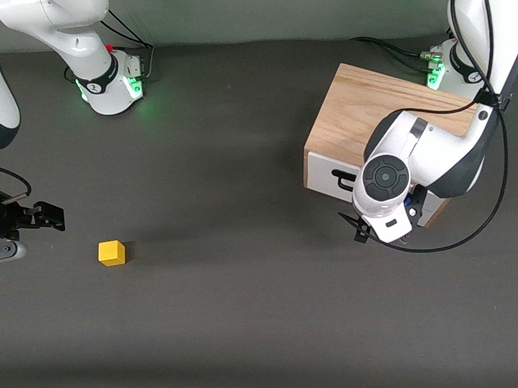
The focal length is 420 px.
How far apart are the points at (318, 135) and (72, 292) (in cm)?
72.7
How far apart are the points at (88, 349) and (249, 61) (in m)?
0.936
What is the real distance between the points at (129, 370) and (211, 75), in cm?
87.4
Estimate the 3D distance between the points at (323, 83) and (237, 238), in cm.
53.6
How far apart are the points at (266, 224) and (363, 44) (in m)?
0.667
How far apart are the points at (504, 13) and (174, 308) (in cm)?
88.7
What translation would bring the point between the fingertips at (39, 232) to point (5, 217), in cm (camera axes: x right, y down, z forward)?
2.4, -2.3, -14.0
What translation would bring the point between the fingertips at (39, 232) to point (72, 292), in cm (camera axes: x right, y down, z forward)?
-6.6, 15.3, 27.0
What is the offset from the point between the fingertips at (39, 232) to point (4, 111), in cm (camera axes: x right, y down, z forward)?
9.9, -15.5, -26.1
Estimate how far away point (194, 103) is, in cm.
126.6
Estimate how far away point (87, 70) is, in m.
1.106
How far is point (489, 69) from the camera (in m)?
0.612
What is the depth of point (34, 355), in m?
1.021
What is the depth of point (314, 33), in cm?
132.5
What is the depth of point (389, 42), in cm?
131.3
